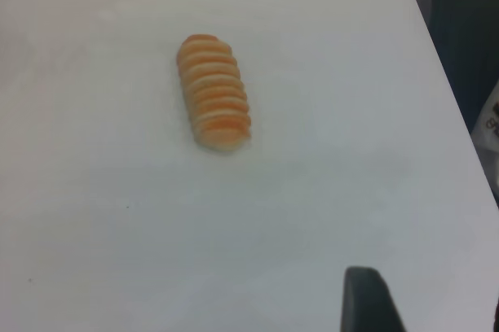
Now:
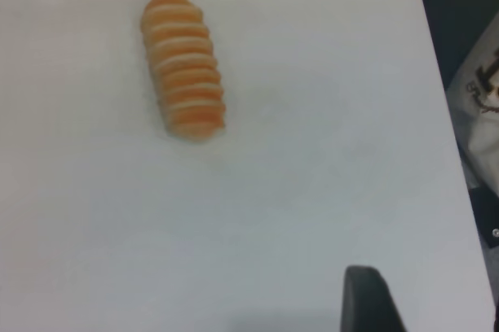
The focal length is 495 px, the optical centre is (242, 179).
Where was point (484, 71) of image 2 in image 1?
out of view
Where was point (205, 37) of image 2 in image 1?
[233, 64]
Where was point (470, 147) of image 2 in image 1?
[498, 183]
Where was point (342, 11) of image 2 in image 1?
[357, 50]
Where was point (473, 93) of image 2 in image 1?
[493, 128]
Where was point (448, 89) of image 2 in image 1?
[471, 130]
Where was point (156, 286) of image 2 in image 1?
[182, 280]
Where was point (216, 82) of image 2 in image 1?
[242, 99]
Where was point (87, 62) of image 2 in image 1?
[129, 91]
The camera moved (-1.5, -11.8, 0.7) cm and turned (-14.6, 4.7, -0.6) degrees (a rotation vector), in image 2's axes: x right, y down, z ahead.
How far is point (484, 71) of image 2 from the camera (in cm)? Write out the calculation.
Match in image 1: out of view, so can't triangulate
Depth: about 60.1 cm
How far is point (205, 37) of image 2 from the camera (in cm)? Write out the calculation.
Match in image 1: (233, 64)
Lens distortion: small
With the camera's turn undone = (233, 64) rotated by (14.6, -4.7, 0.6) degrees = (191, -82)
Parallax in y = -82 - 37 = -119 px
Pixels from centre = -82 - 179 = -261 px
Depth = (focal length * move down - pixels from centre * move ahead) / parallax = (495 * (-11.8) - (-261) * 0.7) / (-119) = (-5841 - (-182.7)) / (-119) = -5658.3 / (-119) = 47.5 cm
